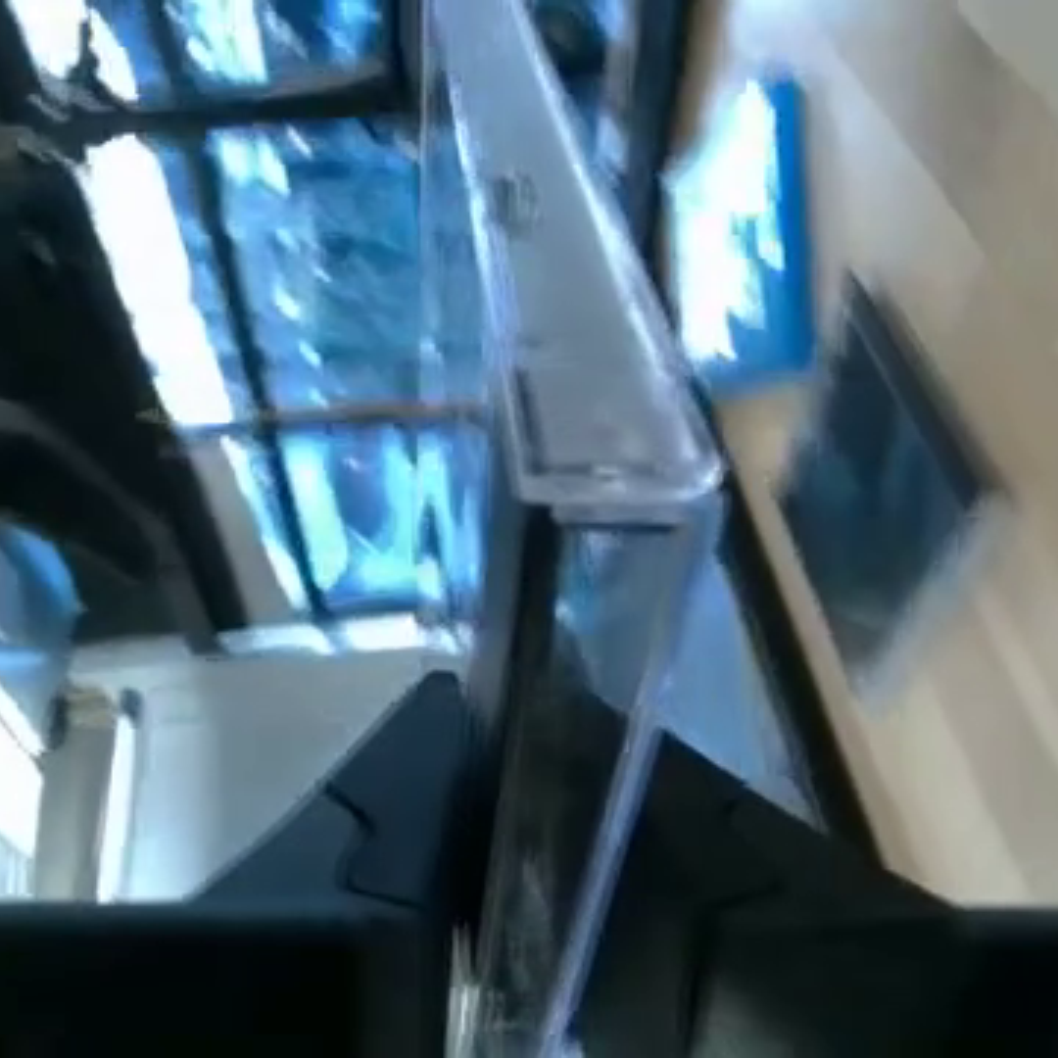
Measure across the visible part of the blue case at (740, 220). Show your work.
True size: about 15.3 cm
Edges: (730, 92), (753, 382)
Size in pixels = sqrt((753 - 730)^2 + (382 - 92)^2) = 291 px
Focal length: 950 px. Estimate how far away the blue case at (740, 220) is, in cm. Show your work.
Distance from the camera = focal length * true size / size in pixels = 950 * 15.3 / 291 = 49.9 cm
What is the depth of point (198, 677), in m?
3.84
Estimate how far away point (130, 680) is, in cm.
383.2
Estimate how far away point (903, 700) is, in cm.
39.5
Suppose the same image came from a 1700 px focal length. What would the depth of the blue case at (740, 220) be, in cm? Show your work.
Distance from the camera = focal length * true size / size in pixels = 1700 * 15.3 / 291 = 89.4 cm
